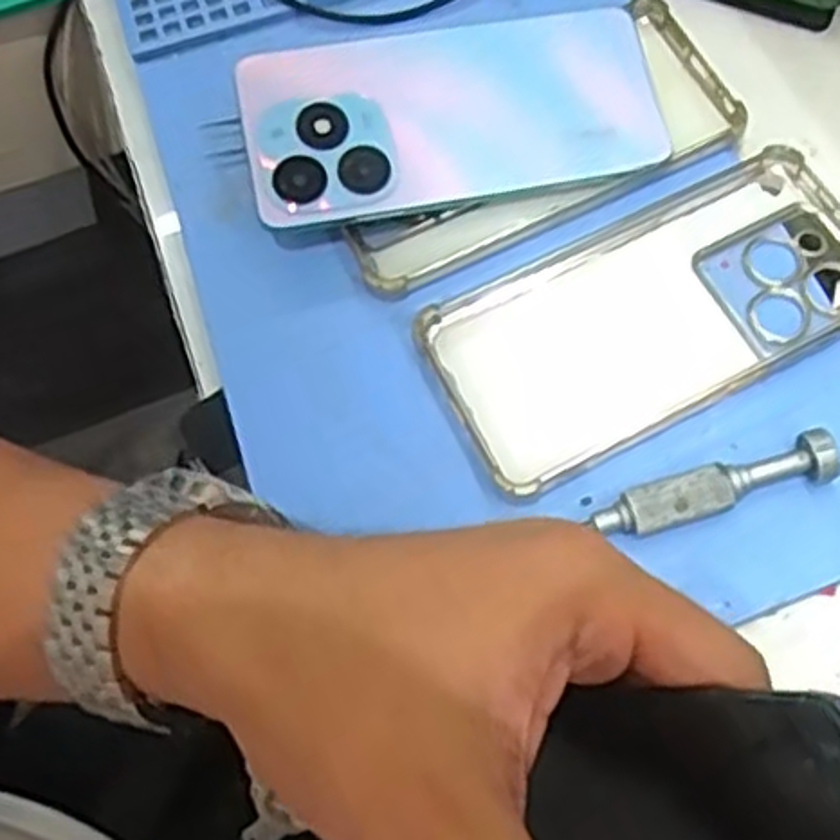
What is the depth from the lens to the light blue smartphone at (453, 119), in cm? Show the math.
Edges: (246, 147), (653, 86)
True size across the line of sight ≈ 16.2 cm
Size in pixels = √((653 − 246)² + (147 − 86)²) = 412 px
Focal length ≈ 1060 px
Distance from the camera = focal length × true size ÷ size in pixels = 1060 × 16.2 ÷ 412 = 41.7 cm
